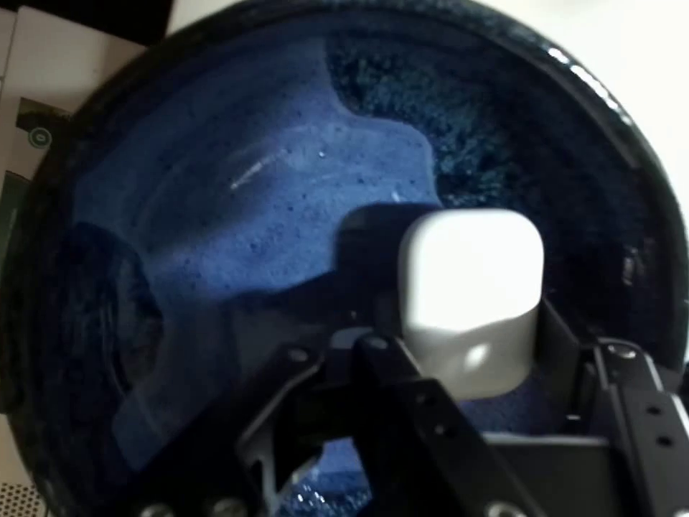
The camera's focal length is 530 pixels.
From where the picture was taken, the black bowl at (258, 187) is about 174 millimetres away.
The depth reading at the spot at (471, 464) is 77 millimetres.
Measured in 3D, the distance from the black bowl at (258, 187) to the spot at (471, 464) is 120 millimetres.
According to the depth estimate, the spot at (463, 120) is 168 millimetres from the camera.
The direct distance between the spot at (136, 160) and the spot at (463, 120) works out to 98 millimetres.
